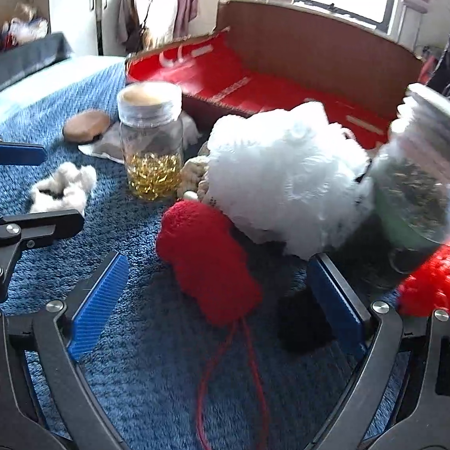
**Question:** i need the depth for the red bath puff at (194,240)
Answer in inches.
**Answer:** 4.9 in

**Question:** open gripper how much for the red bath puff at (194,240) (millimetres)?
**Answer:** 39 mm

